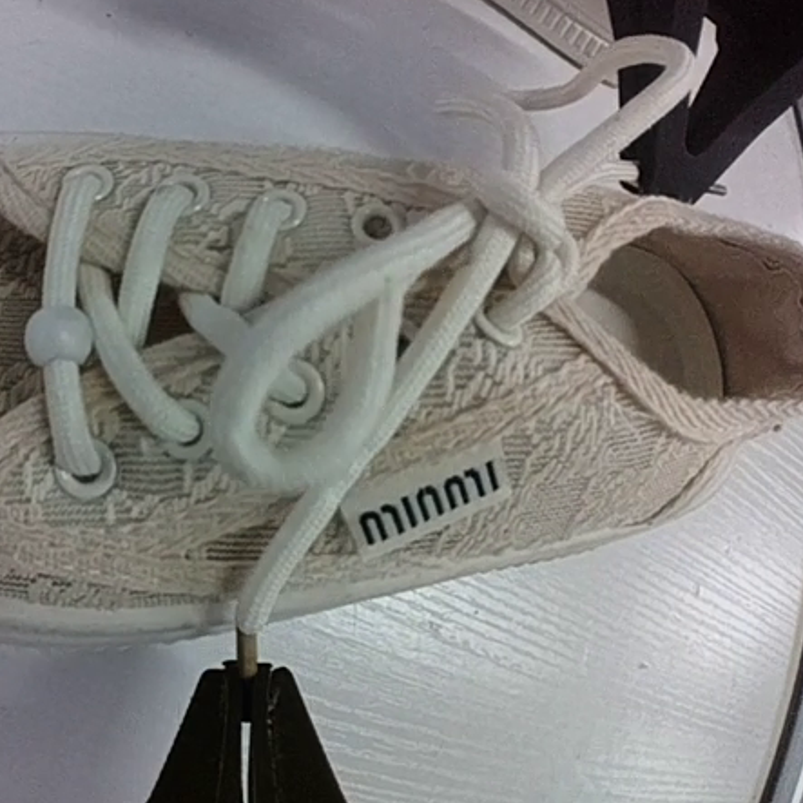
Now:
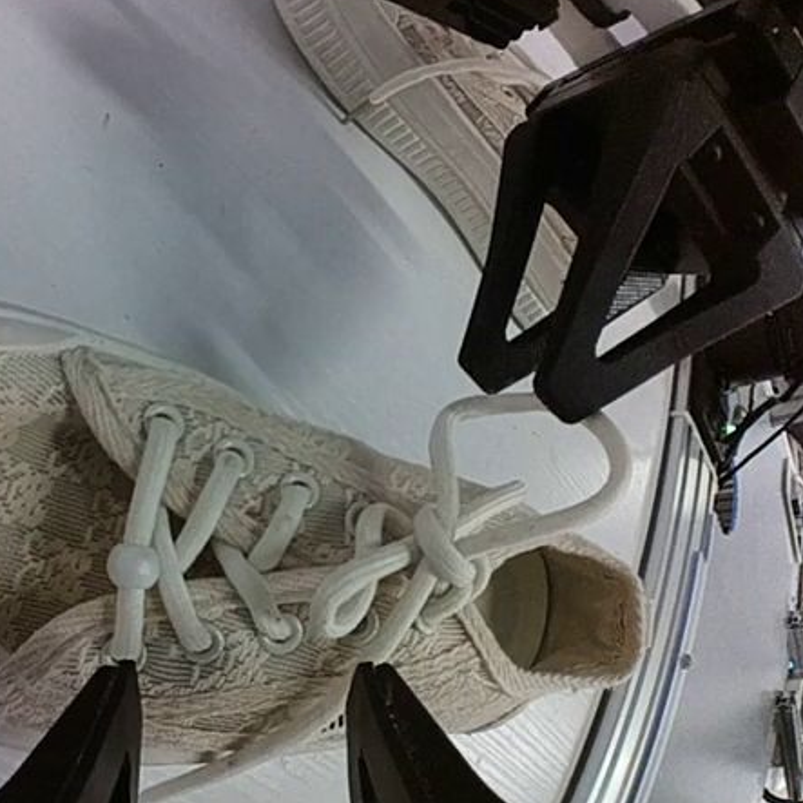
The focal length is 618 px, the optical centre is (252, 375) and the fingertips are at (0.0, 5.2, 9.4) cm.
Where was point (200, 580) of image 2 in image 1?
[160, 344]
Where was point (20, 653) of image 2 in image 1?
out of view
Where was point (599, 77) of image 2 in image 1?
out of view
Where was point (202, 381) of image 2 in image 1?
[136, 137]
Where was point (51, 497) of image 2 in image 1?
[2, 319]
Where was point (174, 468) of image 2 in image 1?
[101, 220]
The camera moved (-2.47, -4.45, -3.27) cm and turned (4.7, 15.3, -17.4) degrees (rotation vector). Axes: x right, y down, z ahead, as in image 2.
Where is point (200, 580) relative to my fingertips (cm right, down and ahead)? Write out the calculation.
Match in image 1: (160, 344)
Lens distortion: small
With the camera's turn undone = (160, 344) rotated by (-4.7, -15.3, 17.4) degrees = (-10, 339)
Parallax in y = 339 - 580 = -241 px
Pixels from centre = 339 - 375 = -36 px
Depth = (focal length * move down - pixels from centre * move ahead) / parallax = (618 * (-4.45) - (-36) * (-3.27)) / (-241) = (-2750.1 - 117.72) / (-241) = -2867.82 / (-241) = 11.9 cm
Right of the camera ~ -1.1 cm
Down from the camera ~ 4.1 cm
From the fingertips = (right, down, depth) - fingertips = (-1.1, 4.1, 11.9) - (0.0, 5.2, 9.4) = (-1.1, -1.1, 2.5) cm
Would the fingertips close on that exact spot? no
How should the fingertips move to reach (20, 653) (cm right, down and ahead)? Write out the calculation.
Match in image 1: out of view, so can't triangulate
Depth ~ 9.7 cm
Right of the camera ~ -4.1 cm
Down from the camera ~ 5.0 cm
From the fingertips = (right, down, depth) - fingertips = (-4.1, 5.0, 9.7) - (0.0, 5.2, 9.4) = (-4.1, -0.2, 0.3) cm
Would the fingertips close on that exact spot? maybe
